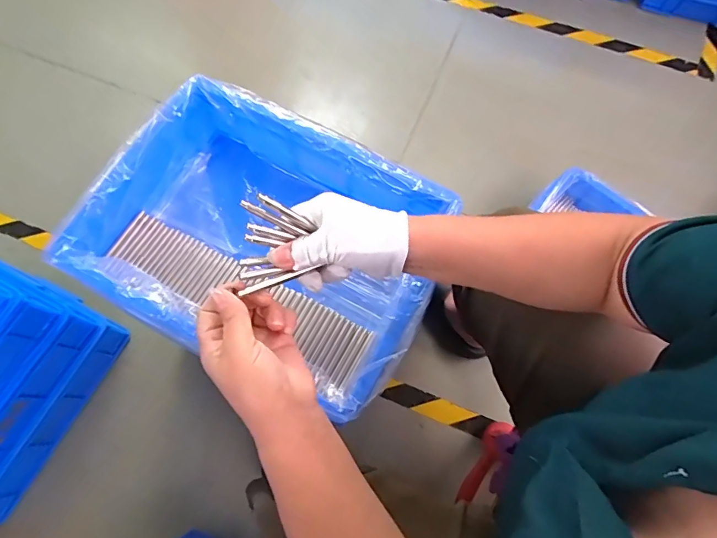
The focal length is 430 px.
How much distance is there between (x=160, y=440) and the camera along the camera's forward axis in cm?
92.3

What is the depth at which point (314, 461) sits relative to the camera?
1.023ft

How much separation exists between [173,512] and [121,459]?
0.505 ft

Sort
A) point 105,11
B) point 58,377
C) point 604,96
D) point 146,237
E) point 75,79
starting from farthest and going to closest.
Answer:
point 105,11, point 604,96, point 75,79, point 58,377, point 146,237

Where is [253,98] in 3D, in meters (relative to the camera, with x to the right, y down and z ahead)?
(-0.141, -0.229, 0.570)

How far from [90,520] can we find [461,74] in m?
1.290

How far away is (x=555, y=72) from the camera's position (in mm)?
1114

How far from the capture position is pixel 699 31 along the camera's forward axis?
1125mm

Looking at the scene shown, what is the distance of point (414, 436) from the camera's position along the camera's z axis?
0.817 metres

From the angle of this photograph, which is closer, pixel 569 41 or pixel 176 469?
pixel 176 469

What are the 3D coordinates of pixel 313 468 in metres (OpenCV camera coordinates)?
(-0.033, 0.145, 0.310)

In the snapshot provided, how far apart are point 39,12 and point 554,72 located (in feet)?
5.533

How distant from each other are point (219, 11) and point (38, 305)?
1157 millimetres

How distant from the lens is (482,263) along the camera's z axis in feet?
1.228

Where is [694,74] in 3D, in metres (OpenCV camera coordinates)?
(0.865, -0.502, 1.095)

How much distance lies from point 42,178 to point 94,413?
1.770 feet

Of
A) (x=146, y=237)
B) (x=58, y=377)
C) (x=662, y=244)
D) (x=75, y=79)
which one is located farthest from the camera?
(x=75, y=79)

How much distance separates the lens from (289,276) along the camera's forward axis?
0.359 meters

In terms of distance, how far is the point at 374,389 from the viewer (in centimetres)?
45.4

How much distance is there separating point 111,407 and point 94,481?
146 millimetres

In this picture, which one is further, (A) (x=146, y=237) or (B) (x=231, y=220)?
(B) (x=231, y=220)

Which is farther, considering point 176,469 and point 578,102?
point 578,102

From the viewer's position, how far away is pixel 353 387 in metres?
0.455
